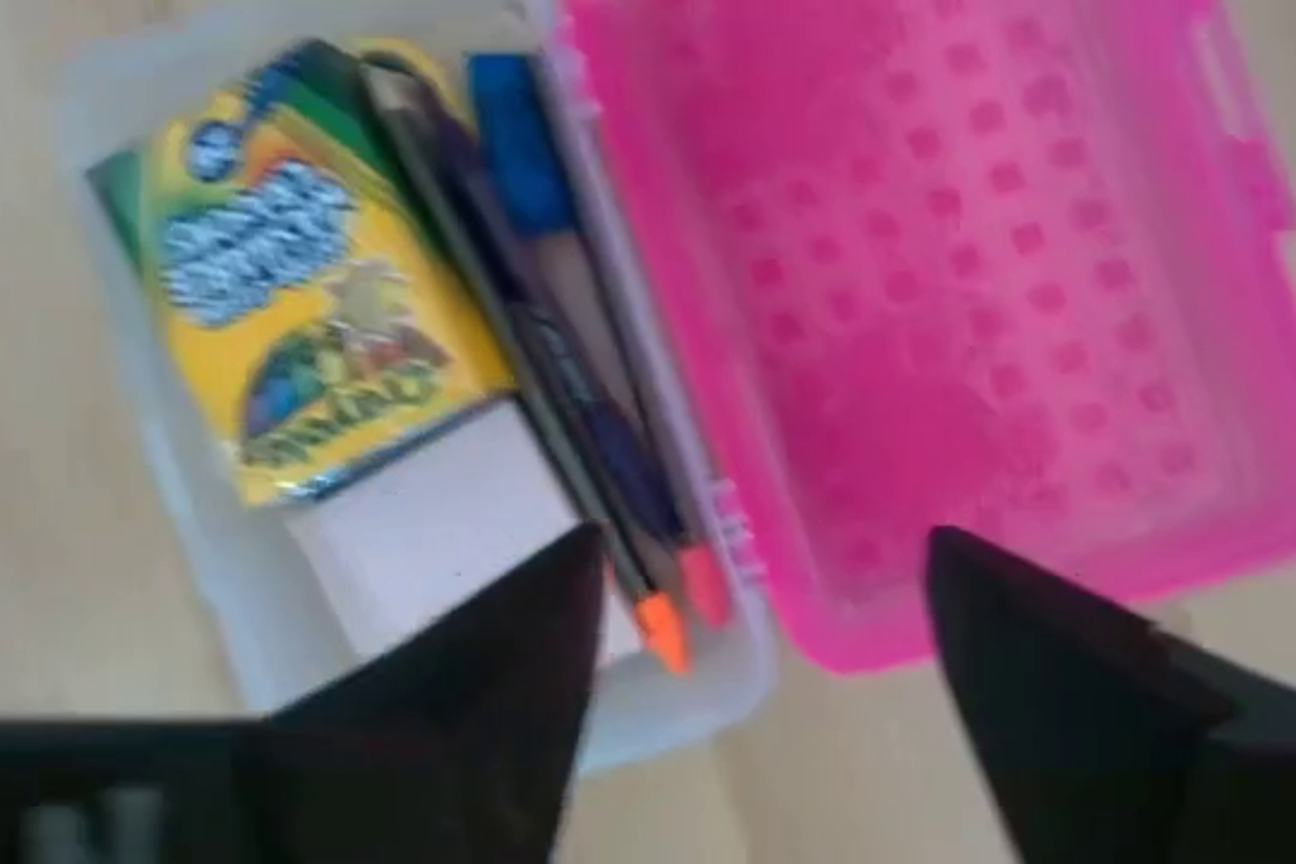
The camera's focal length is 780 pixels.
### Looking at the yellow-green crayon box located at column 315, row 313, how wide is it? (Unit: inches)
Somewhere near 2.7 inches.

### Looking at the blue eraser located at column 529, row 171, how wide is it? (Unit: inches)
Somewhere near 0.7 inches.

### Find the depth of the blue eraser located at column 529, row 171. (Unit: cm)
Estimated at 21.8 centimeters.

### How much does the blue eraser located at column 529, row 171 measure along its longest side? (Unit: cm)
It measures roughly 5.3 centimeters.

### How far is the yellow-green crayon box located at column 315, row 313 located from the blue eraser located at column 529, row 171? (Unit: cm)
The distance is about 7.1 centimeters.

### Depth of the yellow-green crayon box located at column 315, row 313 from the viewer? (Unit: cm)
Depth: 18.8 centimeters.

